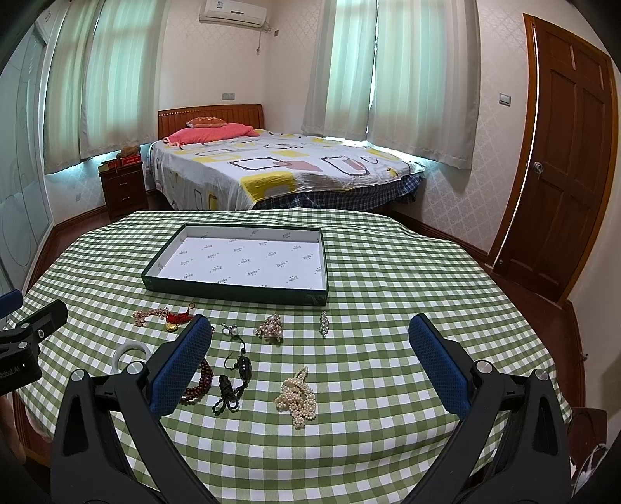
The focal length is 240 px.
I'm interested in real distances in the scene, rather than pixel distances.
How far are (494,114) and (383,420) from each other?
1826 millimetres

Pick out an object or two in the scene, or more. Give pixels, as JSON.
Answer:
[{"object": "pearl strand", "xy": [296, 395]}]

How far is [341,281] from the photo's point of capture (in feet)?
1.44

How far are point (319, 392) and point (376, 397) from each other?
0.232 ft

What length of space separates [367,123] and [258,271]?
187.3 centimetres

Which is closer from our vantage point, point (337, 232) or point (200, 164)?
point (337, 232)

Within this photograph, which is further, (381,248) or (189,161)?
(189,161)

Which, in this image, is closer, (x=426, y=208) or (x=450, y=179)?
(x=450, y=179)

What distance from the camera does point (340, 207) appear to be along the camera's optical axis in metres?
1.16

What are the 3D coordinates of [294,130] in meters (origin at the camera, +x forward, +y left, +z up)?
(2.499, 0.195, 1.377)

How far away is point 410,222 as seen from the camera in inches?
73.58

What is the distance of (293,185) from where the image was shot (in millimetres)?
880

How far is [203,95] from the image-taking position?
2.17m

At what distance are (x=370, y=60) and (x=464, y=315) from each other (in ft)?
6.78

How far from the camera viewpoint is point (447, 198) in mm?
1583

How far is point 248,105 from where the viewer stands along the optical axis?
2.59 m

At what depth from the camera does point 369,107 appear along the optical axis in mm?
1742

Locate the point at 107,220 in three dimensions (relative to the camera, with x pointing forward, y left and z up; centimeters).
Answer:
(170.4, 199.4, 29.2)
